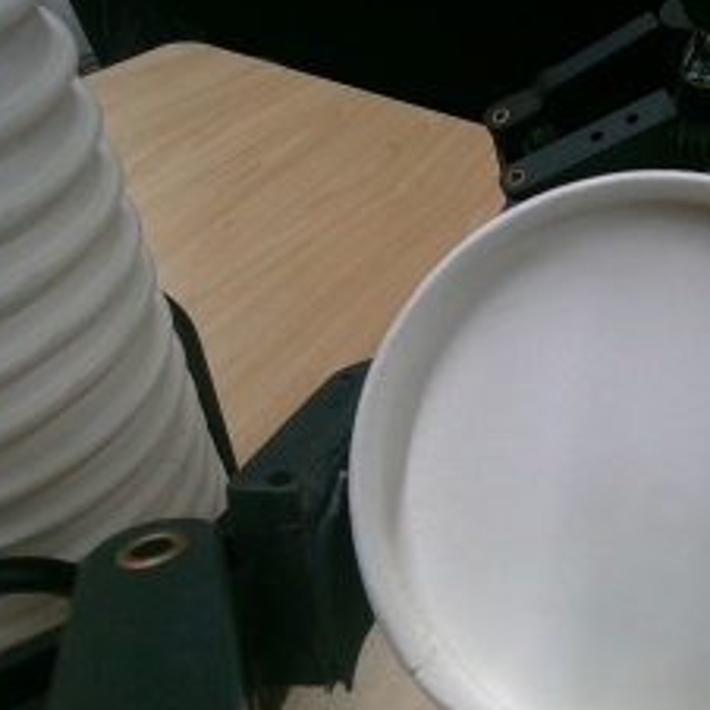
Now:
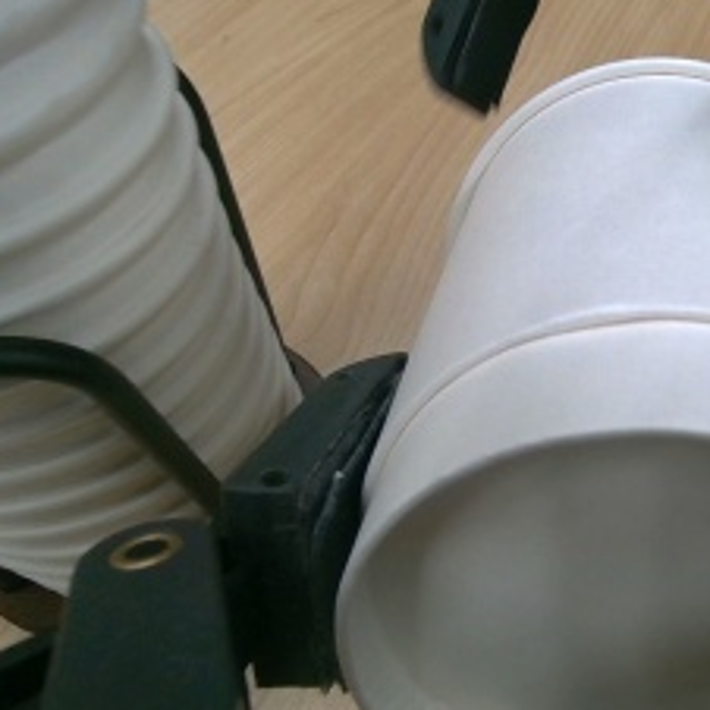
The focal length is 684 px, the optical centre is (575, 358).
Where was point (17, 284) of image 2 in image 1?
[17, 520]
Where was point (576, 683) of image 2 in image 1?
out of view
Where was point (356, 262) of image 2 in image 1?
hidden
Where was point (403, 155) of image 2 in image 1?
[378, 330]
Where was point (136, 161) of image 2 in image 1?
[127, 413]
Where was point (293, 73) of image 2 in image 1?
[285, 254]
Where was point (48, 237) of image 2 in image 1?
[48, 481]
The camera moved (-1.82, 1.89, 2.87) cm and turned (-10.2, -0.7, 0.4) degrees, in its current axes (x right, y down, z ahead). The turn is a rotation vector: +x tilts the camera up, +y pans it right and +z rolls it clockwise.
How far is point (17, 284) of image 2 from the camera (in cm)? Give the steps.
Same point in image 1: (17, 520)
Lens distortion: too large to triangulate
Estimated depth ~ 10.0 cm
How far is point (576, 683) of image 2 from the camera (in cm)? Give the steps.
Same point in image 1: out of view, so can't triangulate
Estimated depth ~ 8.5 cm
